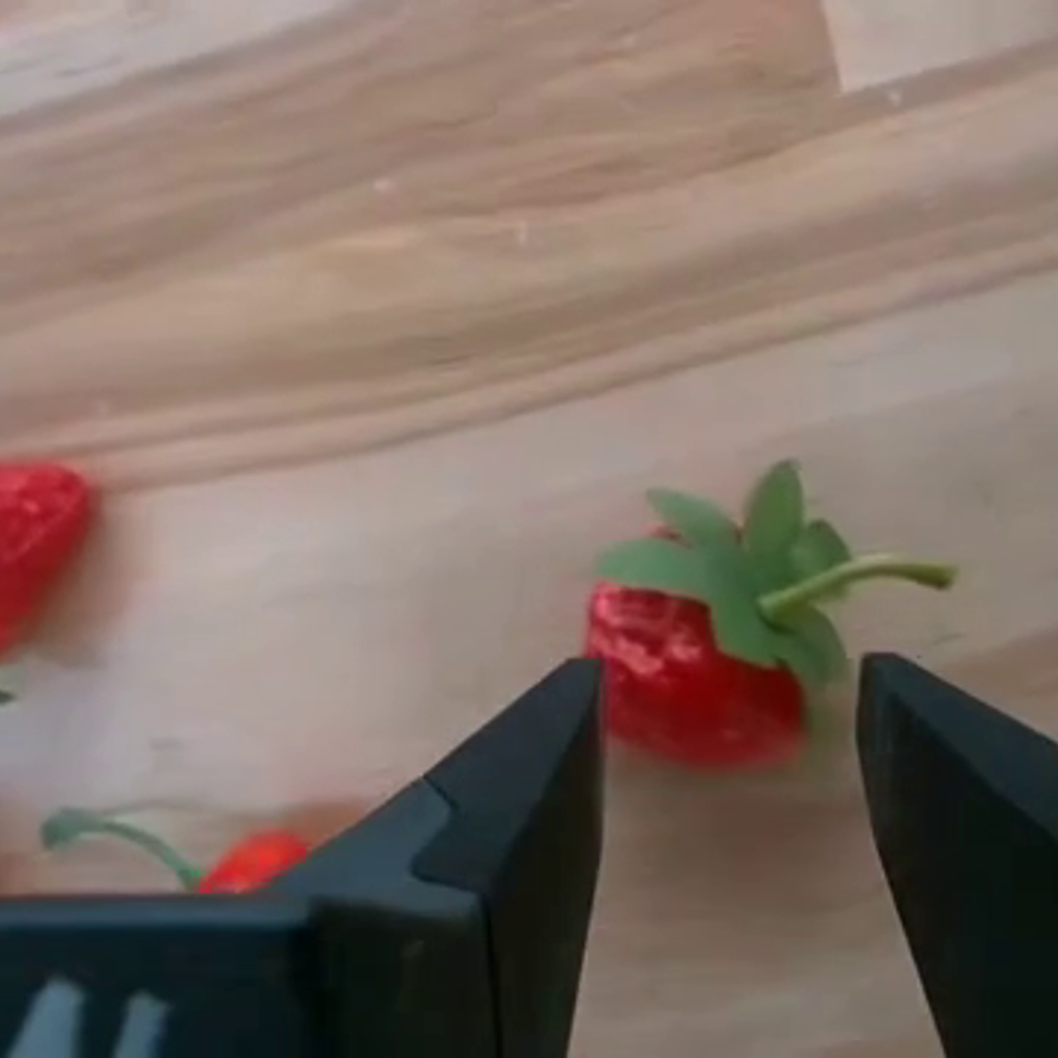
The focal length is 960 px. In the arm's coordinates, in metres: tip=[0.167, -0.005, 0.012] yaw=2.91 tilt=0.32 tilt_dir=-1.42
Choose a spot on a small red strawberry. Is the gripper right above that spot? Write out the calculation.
Small red strawberry: at (706, 662)
Where the gripper would land: (747, 672)
Error right in the picture ≈ -0.006 m
Error up in the picture ≈ 0.002 m
Picture right, in the arm's axes = (cos(yaw), sin(yaw)) = (cos(2.91), sin(2.91)) = (-0.973, 0.230)
Picture up, in the arm's axes = (-sin(yaw), cos(yaw)) = (-0.230, -0.973)
Move = error right · picture right + error up · picture up = -0.006 · (-0.973, 0.230) + 0.002 · (-0.230, -0.973) = (0.005, -0.003) m
Target = tip + move = (0.167, -0.005) + (0.005, -0.003) = (0.172, -0.008) m
Length of the move = √(0.005² + (-0.003)²) = 0.006 m
Lined up (within 0.02 m)? 0.006 < 0.02, so yes
